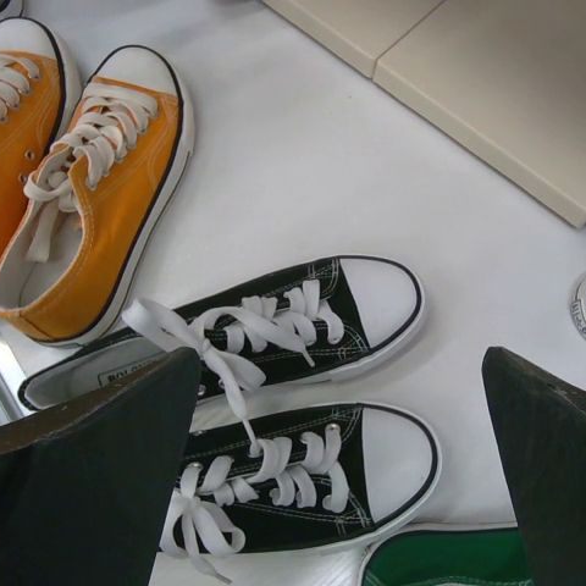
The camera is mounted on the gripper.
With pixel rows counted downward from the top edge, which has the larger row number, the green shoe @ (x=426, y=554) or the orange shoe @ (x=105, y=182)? The green shoe
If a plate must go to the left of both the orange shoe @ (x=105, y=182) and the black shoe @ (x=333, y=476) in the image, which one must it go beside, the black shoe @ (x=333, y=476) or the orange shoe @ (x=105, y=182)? The orange shoe
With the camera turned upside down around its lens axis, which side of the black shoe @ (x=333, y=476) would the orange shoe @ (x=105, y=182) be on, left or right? Right
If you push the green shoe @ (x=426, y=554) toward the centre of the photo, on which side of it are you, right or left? Right
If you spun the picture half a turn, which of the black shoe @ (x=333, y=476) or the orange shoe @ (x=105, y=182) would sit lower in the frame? The orange shoe
